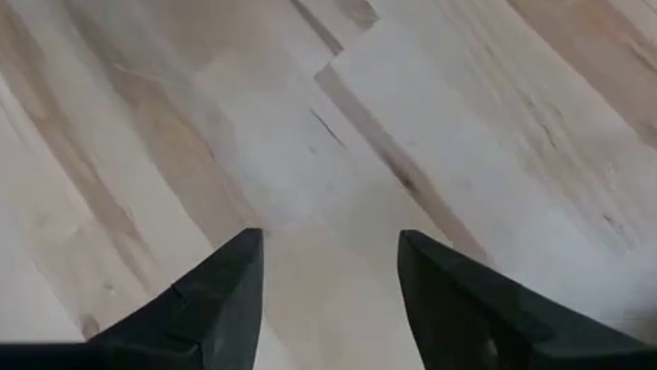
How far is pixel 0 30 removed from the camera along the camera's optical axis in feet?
0.812

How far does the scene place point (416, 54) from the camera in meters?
0.213

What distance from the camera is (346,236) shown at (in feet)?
0.706

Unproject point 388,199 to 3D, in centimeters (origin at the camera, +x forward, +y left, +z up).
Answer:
(21.3, -2.7, -0.6)

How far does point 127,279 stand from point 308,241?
0.322ft

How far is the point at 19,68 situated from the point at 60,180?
0.233 ft

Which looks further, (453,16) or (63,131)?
(63,131)

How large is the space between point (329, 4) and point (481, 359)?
7.38 inches

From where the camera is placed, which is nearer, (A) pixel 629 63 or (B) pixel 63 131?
(A) pixel 629 63

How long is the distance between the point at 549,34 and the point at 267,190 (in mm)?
144

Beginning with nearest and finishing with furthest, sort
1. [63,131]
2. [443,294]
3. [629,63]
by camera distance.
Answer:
[443,294]
[629,63]
[63,131]

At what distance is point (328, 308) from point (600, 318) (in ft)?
0.371

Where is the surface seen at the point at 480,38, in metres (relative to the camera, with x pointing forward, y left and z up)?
(0.209, -0.068, 0.066)

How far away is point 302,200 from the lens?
8.61 inches

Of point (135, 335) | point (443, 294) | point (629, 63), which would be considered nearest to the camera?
point (135, 335)

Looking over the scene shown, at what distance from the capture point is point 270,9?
0.734 ft

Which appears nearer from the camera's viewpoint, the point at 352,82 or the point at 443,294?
the point at 443,294

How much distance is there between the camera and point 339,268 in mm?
215

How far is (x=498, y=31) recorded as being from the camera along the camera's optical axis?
0.208 meters

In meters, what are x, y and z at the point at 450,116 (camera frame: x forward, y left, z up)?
(0.210, -0.054, 0.031)

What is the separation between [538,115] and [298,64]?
11.0 centimetres

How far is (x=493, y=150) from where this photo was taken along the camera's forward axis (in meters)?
0.207

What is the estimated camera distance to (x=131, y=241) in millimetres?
231
